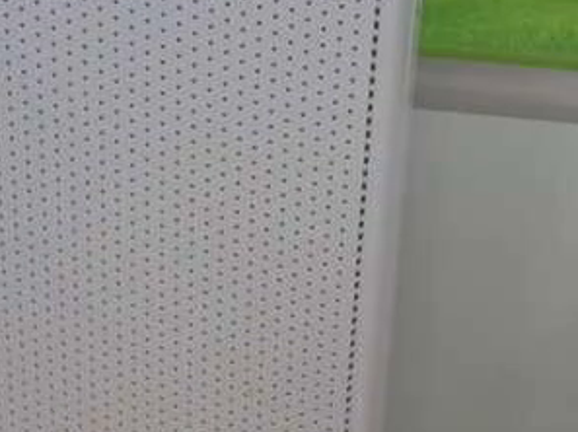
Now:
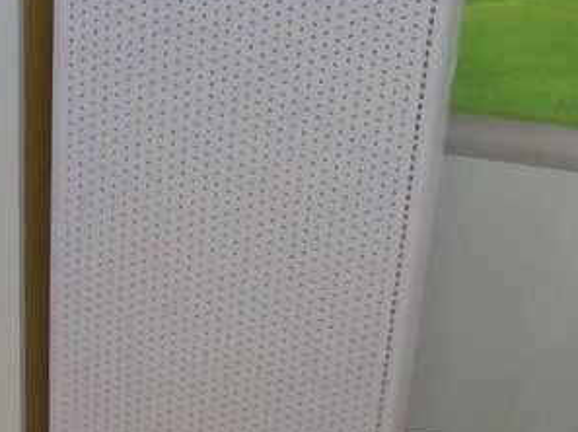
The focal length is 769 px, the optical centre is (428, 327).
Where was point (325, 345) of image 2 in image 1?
[271, 345]
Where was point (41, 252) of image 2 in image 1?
out of view
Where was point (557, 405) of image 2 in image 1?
[562, 400]
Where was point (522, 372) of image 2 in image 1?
[519, 364]
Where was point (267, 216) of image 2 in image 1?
[185, 182]
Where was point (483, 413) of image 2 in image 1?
[476, 413]
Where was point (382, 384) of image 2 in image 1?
[346, 391]
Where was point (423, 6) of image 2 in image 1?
out of view
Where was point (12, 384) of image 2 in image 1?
out of view
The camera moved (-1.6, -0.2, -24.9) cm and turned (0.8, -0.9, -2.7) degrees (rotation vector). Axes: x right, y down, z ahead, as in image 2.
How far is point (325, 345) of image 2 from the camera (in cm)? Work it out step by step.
Match in image 1: (271, 345)
Lens distortion: small
Without the rotation = (271, 345) rotated by (-0.8, 0.9, 2.7) degrees = (283, 349)
Shift in x = 283 - 325 = -42 px
Pixels from centre = 283 - 428 = -145 px
Depth = (focal length × move right - pixels from centre × move ahead) / shift = (769 × (-1.6) - (-145) × (-24.9)) / (-42) = (-1230.4 - 3610.5) / (-42) = -4840.9 / (-42) = 115.3 cm
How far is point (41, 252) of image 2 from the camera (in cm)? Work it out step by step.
Match in image 1: out of view, so can't triangulate
Depth ≈ 119.3 cm
